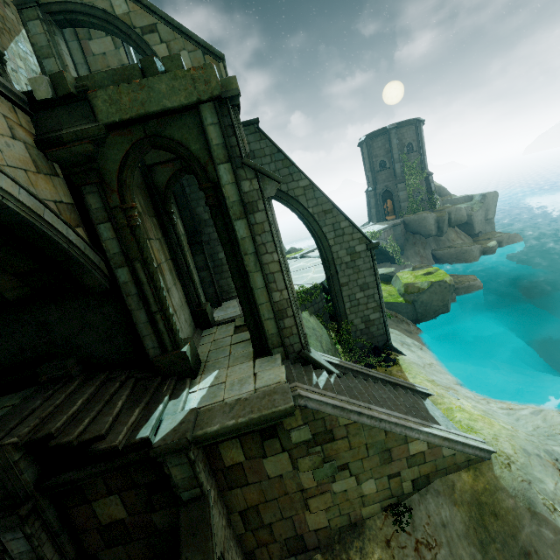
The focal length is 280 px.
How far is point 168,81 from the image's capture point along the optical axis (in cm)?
666

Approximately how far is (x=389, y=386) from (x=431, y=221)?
2433 cm

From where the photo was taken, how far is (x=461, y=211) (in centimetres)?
3005

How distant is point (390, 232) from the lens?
28547 millimetres

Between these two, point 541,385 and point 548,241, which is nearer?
point 541,385

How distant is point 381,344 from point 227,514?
9331mm

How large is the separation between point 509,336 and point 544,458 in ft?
37.4

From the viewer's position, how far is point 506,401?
35.5 feet

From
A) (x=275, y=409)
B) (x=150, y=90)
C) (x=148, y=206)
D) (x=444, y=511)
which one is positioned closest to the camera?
(x=275, y=409)

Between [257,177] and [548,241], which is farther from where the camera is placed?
[548,241]

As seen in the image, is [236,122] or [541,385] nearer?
[236,122]

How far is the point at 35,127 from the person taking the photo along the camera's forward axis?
6.68 meters

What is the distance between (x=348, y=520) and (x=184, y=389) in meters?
5.53

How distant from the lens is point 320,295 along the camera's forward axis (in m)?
14.4

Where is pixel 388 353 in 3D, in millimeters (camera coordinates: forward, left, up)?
(12508, -4827, -3303)

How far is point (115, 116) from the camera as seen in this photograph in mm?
6672

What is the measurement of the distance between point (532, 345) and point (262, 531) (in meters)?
22.2

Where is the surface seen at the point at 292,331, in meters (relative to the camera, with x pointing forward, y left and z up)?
(8.47, -0.38, -1.55)

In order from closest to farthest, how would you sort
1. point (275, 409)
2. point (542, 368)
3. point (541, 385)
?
point (275, 409), point (541, 385), point (542, 368)

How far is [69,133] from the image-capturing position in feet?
21.6

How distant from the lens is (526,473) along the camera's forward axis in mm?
7203

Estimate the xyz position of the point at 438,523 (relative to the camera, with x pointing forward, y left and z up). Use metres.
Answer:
(7.04, -3.99, -6.12)

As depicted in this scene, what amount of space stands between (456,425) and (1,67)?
15.3 metres
